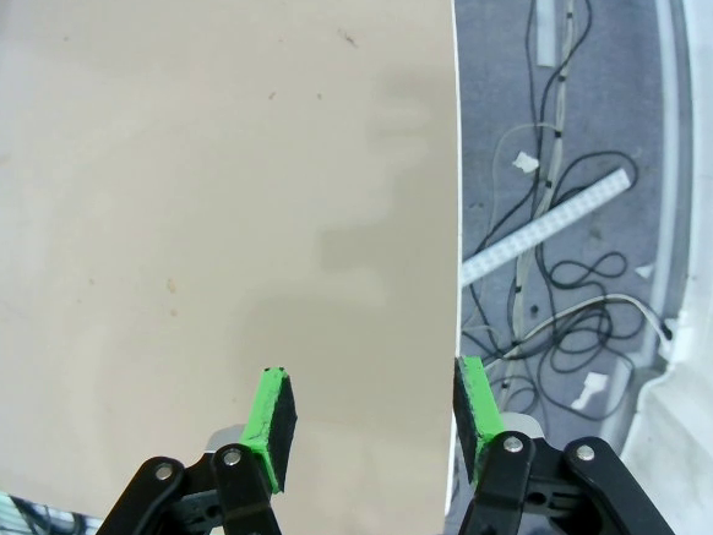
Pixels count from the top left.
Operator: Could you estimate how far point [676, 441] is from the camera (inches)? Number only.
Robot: 40.3
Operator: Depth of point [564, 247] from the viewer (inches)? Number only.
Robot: 42.4
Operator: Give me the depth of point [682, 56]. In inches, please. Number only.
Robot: 36.2
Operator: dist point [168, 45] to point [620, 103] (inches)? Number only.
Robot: 43.7
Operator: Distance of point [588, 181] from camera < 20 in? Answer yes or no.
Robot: No.
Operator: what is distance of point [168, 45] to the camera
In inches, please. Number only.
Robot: 12.3
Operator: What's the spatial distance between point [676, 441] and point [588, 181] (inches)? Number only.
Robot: 32.4
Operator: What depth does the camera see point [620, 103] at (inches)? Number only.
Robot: 38.7
